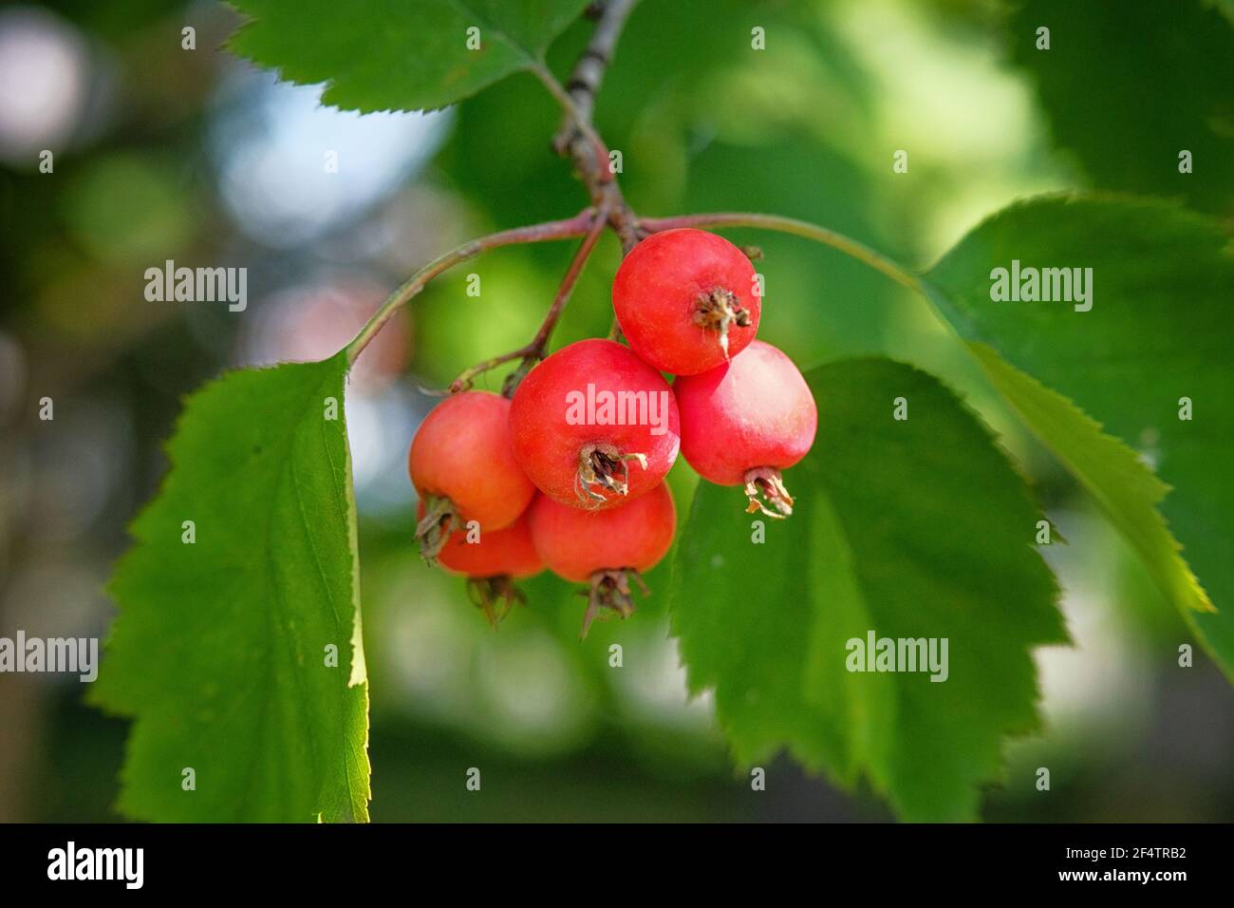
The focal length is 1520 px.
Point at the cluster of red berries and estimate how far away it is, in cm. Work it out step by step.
Location: (613, 432)
Opposite edges: (439, 562), (757, 321)
Size in the image = √((757 − 439)² + (562 − 321)²) = 399 px
Actual size ≈ 4.2 cm
Depth = focal length × actual size ÷ size in the image = 1520 × 4.2 ÷ 399 = 16.0 cm
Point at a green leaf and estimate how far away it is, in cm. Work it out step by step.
Location: (245, 613)
Opposite edges: (230, 821), (263, 372)
Size in the image = √((263 − 230)² + (821 − 372)²) = 450 px
Actual size ≈ 5.4 cm
Depth = focal length × actual size ÷ size in the image = 1520 × 5.4 ÷ 450 = 18.2 cm
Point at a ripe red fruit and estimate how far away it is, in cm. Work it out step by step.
Location: (748, 424)
Opposite edges: (740, 353), (757, 509)
Size in the image = √((757 − 740)² + (509 − 353)²) = 157 px
Actual size ≈ 1.7 cm
Depth = focal length × actual size ÷ size in the image = 1520 × 1.7 ÷ 157 = 16.5 cm
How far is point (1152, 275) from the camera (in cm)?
19.4
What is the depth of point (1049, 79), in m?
0.241
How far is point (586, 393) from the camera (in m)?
0.154
